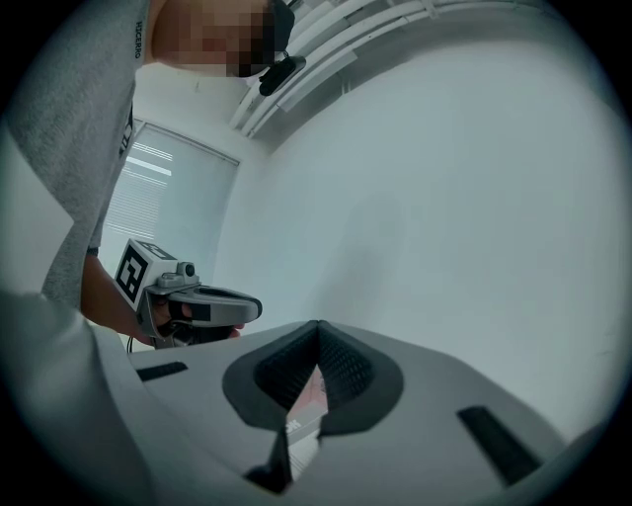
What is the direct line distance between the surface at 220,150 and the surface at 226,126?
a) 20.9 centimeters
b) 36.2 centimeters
b
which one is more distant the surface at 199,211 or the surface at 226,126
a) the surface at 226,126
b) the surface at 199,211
a
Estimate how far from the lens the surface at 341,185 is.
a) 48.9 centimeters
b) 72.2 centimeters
b
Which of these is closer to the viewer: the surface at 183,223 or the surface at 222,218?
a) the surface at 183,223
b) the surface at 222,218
a
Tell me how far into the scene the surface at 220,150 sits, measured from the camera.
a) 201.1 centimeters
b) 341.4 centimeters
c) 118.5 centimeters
c
